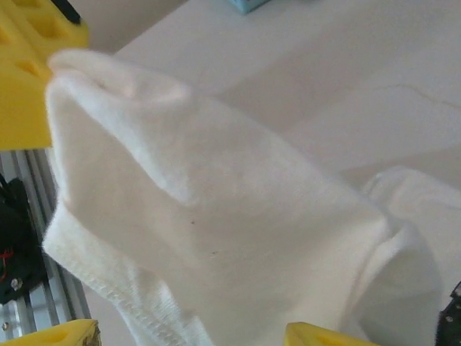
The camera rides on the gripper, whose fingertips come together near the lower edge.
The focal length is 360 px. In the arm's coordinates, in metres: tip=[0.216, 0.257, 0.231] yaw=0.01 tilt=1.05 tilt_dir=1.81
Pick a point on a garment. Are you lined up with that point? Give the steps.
Garment: pixel (216, 237)
Where the gripper would land if it went straight down: (204, 344)
Offset right in the image ≈ 0.008 m
Offset up in the image ≈ 0.026 m
Image right, in the arm's axes = (cos(yaw), sin(yaw)) = (cos(0.01), sin(0.01)) = (1.000, 0.010)
Image up, in the arm's axes = (-sin(yaw), cos(yaw)) = (-0.010, 1.000)
Move = offset right × image right + offset up × image up = 0.008 × (1.000, 0.010) + 0.026 × (-0.010, 1.000) = (0.008, 0.026) m
Target = tip + move = (0.216, 0.257) + (0.008, 0.026) = (0.224, 0.283) m
Distance to move = √(0.008² + 0.026²) = 0.027 m
Lined up (within 0.02 m)? 0.027 ≥ 0.02, so no
